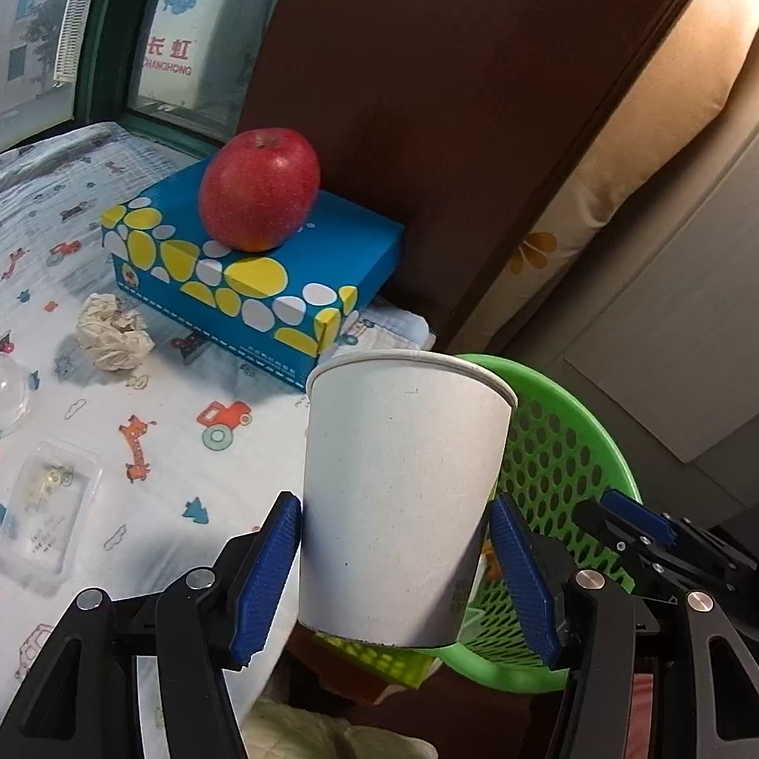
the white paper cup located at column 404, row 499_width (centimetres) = 5.5
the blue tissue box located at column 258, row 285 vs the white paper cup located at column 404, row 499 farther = blue tissue box
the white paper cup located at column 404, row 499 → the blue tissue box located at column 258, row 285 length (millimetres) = 191
